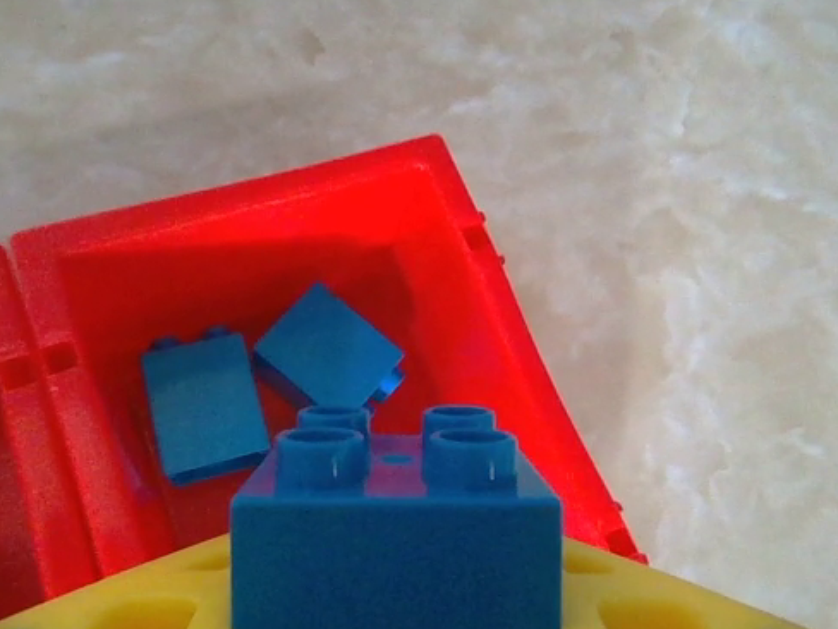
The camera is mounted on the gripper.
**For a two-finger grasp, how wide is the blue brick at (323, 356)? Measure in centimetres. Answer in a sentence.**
The estimated width of the blue brick at (323, 356) is 4.1 centimeters.

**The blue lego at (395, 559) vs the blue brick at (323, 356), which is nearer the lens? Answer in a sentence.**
Of the blue lego at (395, 559) and the blue brick at (323, 356), the lower depth value goes to the blue lego.

